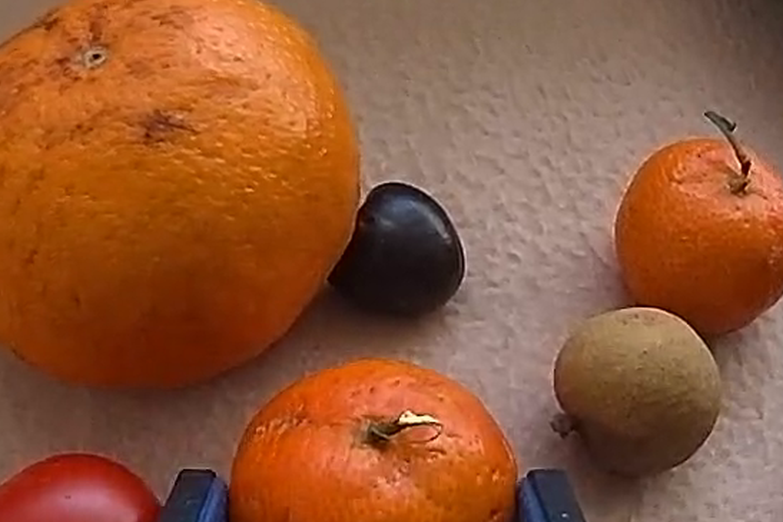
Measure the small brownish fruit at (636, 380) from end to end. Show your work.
Physical span ≈ 2.7 cm
Opposite edges: (632, 307), (643, 473)
Span in pixels = √((643 - 632)² + (473 - 307)²) = 166 px
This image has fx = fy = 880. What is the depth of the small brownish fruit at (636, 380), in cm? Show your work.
Distance = focal length · physical span / span in pixels = 880 · 2.7 / 166 = 14.3 cm
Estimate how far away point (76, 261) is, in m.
0.114
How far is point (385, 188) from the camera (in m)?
0.158
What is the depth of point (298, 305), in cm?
13.5
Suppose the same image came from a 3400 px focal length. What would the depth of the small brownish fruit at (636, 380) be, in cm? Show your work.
Distance = focal length · physical span / span in pixels = 3400 · 2.7 / 166 = 55.3 cm
